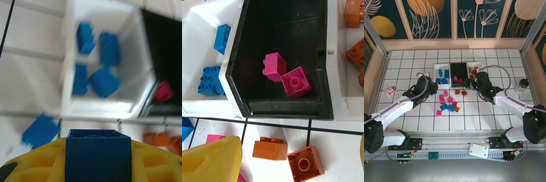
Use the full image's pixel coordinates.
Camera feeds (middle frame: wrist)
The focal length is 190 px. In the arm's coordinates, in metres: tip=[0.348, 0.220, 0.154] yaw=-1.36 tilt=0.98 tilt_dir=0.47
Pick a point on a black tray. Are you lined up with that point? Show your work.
Black tray: at (282, 9)
Spot straight below the gripper: (344, 159)
Gap right in the picture ≈ -0.062 m
Gap up in the picture ≈ 0.214 m
Picture right, in the arm's axes = (cos(yaw), sin(yaw)) = (cos(-1.36), sin(-1.36)) = (0.209, -0.978)
Picture up, in the arm's axes = (-sin(yaw), cos(yaw)) = (0.978, 0.209)
Move = gap right * picture right + gap up * picture up = -0.062 * (0.209, -0.978) + 0.214 * (0.978, 0.209) = (0.196, 0.105) m
Target = tip + move = (0.348, 0.220) + (0.196, 0.105) = (0.544, 0.325) m
Distance to move = sqrt(0.196^2 + 0.105^2) = 0.222 m
Lined up (within 0.02 m)? 0.222 >= 0.02, so no
